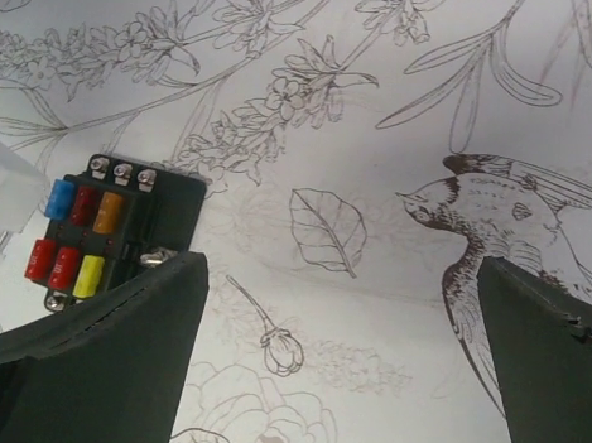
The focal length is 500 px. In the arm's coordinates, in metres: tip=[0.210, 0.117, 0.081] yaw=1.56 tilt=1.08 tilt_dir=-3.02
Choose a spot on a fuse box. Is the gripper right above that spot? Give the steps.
Fuse box: pixel (123, 216)
Spot straight below the gripper: (379, 279)
Offset right in the picture ≈ -0.118 m
Offset up in the picture ≈ 0.030 m
Picture right, in the arm's axes = (cos(yaw), sin(yaw)) = (cos(1.56), sin(1.56)) = (0.011, 1.000)
Picture up, in the arm's axes = (-sin(yaw), cos(yaw)) = (-1.000, 0.011)
Move = offset right * picture right + offset up * picture up = -0.118 * (0.011, 1.000) + 0.030 * (-1.000, 0.011) = (-0.031, -0.118) m
Goal = tip + move = (0.210, 0.117) + (-0.031, -0.118) = (0.179, -0.001) m
Length of the move = sqrt((-0.031)^2 + (-0.118)^2) = 0.122 m
Lined up (within 0.02 m)? 0.122 >= 0.02, so no
